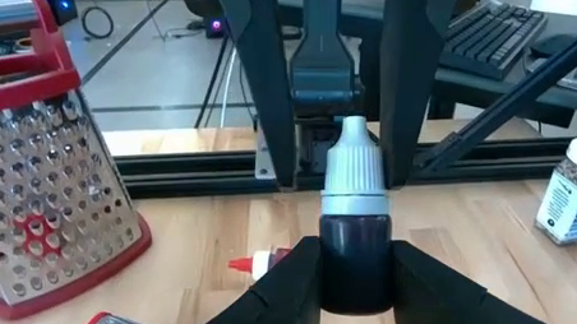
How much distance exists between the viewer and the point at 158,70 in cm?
331.7

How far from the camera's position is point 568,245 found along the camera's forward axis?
0.411m

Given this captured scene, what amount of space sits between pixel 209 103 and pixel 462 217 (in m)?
2.432

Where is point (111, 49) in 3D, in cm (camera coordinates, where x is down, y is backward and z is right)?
(-97.0, -372.0, -151.5)

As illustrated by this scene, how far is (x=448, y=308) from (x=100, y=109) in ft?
9.633

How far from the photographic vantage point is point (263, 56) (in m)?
0.103

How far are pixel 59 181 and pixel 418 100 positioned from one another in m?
0.337

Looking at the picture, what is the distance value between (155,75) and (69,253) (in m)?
3.062

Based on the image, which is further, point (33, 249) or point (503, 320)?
point (33, 249)

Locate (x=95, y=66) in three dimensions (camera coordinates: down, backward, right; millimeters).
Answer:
(-732, -3341, -1489)

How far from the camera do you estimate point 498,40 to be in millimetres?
724

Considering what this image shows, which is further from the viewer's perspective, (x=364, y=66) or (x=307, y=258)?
(x=364, y=66)

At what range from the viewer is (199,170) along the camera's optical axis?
21.14 inches

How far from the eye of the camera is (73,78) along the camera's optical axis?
34.1cm

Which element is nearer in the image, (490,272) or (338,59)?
(490,272)

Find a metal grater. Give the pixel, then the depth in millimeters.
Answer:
(27, 169), 334 millimeters

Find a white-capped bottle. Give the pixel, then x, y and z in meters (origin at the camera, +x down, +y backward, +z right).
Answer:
(355, 226), at (0.015, -0.096, 0.016)

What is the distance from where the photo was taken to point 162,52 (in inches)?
144.89

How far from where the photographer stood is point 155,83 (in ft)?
10.120
